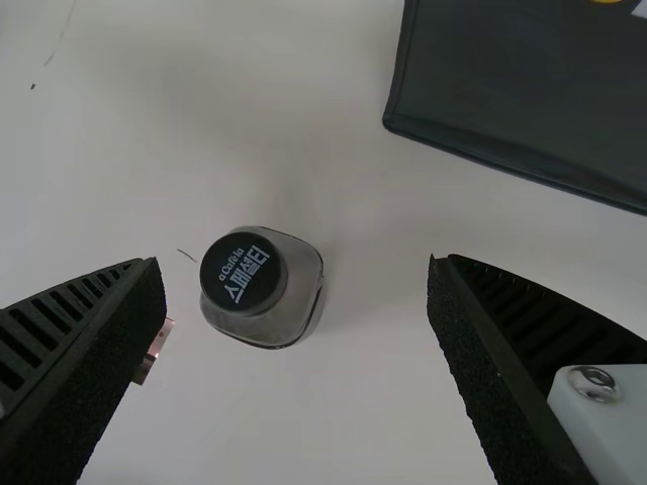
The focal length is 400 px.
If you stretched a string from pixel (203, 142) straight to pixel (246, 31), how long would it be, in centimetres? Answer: It comes to 13.2 cm.
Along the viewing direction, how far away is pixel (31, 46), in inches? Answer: I'd estimate 16.6 in.
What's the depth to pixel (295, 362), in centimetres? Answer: About 33.0 cm from the camera.
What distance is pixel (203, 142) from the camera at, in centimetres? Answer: Maybe 38.2 cm.
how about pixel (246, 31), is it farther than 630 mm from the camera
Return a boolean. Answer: false
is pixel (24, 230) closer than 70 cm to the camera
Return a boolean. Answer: true
